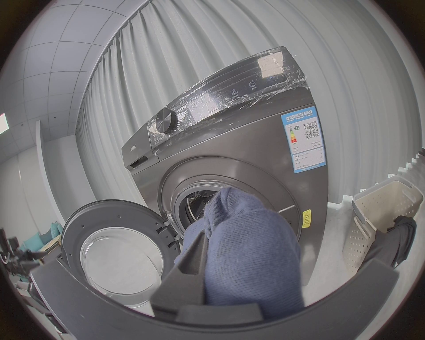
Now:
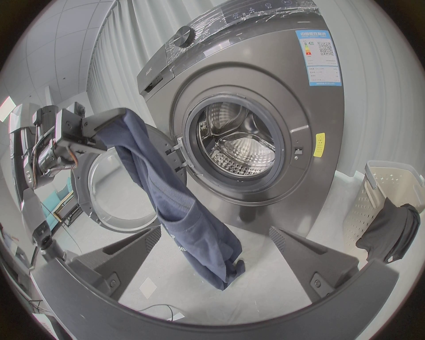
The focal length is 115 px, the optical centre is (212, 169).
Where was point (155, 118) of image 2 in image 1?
[143, 194]
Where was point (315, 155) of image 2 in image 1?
[303, 226]
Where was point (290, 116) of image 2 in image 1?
[277, 200]
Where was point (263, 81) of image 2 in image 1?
[248, 172]
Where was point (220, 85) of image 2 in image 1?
[206, 174]
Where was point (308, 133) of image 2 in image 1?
[295, 211]
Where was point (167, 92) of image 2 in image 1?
[153, 173]
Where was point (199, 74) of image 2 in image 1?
[184, 161]
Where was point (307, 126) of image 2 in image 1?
[294, 205]
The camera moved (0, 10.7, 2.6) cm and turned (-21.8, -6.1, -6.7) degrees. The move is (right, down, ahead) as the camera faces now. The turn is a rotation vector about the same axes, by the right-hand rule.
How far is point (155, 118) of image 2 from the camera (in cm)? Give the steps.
Same point in image 1: (143, 194)
Lens distortion: too large to triangulate
Depth by eye ≈ 41.4 cm
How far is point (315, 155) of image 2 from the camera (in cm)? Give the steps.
Same point in image 1: (303, 226)
Lens distortion: too large to triangulate
Depth by eye ≈ 20.1 cm
